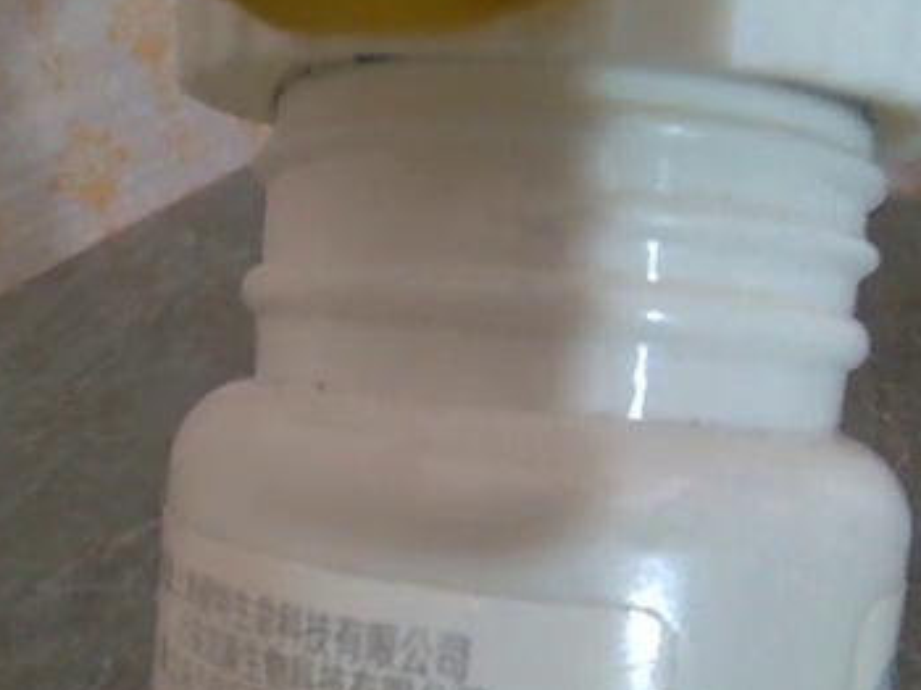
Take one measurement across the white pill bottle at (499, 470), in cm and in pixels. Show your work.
Physical size ≈ 4.1 cm
Edge pixels: (173, 456), (896, 489)
Size in the image = √((896 − 173)² + (489 − 456)²) = 724 px
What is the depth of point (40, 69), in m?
0.542
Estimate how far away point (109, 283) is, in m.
0.535
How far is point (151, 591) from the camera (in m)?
0.325
